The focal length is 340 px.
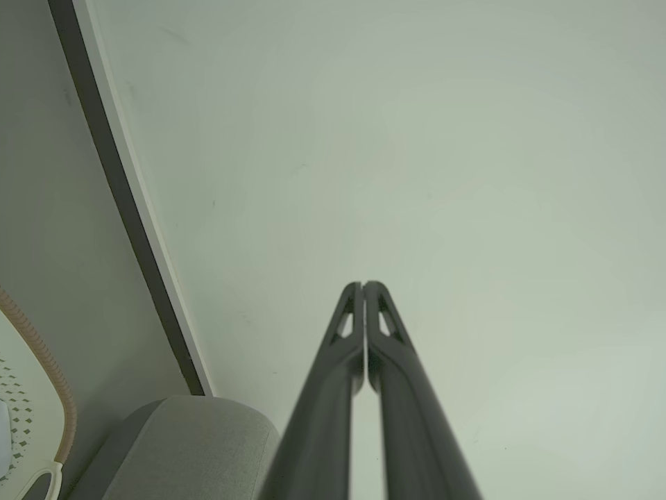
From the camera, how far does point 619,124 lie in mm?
539

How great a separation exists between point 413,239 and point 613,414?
830 mm

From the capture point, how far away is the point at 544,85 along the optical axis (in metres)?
0.528

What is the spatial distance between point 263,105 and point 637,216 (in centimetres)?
73.1

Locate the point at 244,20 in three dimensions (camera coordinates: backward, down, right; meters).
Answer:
(-0.534, -0.352, -0.135)

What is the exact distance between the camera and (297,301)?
31.05 inches

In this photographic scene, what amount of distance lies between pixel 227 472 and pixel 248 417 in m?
0.113

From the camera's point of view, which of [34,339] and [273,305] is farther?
[273,305]

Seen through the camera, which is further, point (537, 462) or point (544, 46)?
point (537, 462)

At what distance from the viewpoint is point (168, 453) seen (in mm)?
569

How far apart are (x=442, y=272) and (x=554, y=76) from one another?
400 mm

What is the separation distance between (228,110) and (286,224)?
22.8 centimetres

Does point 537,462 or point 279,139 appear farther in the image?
point 537,462

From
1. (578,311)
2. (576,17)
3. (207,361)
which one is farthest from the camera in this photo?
(207,361)

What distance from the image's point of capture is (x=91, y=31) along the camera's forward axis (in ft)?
1.815

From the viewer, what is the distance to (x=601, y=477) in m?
1.017

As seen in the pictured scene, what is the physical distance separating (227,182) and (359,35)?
13.58 inches

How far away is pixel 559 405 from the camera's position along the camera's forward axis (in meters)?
0.875

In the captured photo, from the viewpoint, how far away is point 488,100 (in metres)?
0.549

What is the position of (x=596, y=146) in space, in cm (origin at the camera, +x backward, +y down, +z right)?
(-56.1, -18.4, 46.3)

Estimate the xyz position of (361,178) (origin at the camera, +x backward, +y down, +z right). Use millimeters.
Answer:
(-635, -133, 55)

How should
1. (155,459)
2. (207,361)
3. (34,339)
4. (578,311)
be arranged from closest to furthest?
(34,339), (155,459), (578,311), (207,361)

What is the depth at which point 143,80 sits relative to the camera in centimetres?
59.2
